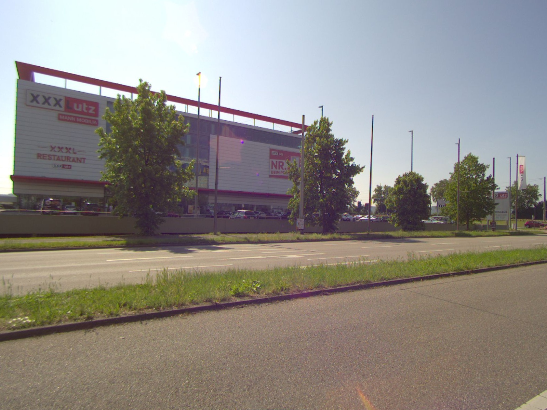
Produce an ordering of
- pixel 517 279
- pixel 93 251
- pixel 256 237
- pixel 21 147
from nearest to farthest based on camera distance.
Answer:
pixel 517 279
pixel 93 251
pixel 256 237
pixel 21 147

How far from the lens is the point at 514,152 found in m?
51.8

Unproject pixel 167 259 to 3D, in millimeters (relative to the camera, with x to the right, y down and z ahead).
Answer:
(-3408, 1689, 10832)

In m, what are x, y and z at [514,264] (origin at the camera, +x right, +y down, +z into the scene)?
(6.86, 1.62, 9.54)

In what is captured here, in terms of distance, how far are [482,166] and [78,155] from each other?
7395 cm

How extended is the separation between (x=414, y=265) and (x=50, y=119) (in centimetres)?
7943

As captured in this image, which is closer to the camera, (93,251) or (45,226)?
(93,251)

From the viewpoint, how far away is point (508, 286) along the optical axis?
21.7 feet

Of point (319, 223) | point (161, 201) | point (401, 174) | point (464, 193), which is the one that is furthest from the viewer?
point (464, 193)

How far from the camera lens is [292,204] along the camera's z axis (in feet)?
111

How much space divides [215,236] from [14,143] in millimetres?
66117

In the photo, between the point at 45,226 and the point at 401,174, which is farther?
the point at 401,174

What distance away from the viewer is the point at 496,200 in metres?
51.8

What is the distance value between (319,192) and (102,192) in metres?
60.2

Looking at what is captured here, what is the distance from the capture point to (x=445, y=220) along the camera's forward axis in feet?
174

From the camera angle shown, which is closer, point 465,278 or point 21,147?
point 465,278

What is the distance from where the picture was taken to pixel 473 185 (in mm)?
42997

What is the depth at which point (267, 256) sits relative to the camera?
1184 centimetres

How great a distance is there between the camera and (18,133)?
6545 cm

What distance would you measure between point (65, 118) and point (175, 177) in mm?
61123

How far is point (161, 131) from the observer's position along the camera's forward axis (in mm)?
24859

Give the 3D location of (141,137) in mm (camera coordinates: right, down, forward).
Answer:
(-8429, -4145, 21608)

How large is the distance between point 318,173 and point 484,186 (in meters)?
26.1
